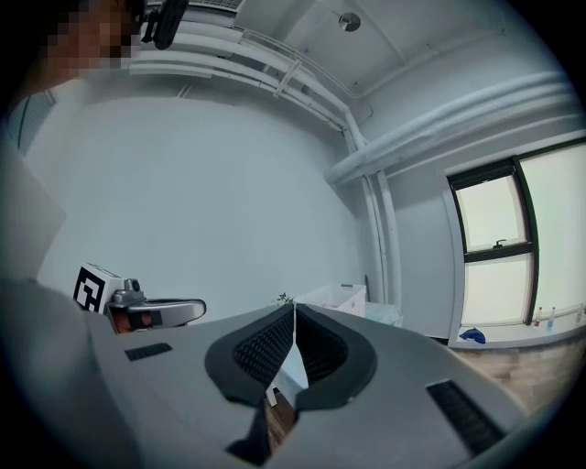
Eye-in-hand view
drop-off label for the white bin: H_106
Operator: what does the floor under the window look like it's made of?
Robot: wood or wood-look planks
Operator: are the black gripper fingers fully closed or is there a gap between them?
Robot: gap between them
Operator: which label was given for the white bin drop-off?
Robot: H_106
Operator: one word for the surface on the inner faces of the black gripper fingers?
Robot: textured
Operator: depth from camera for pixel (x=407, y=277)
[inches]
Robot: 48.4 in
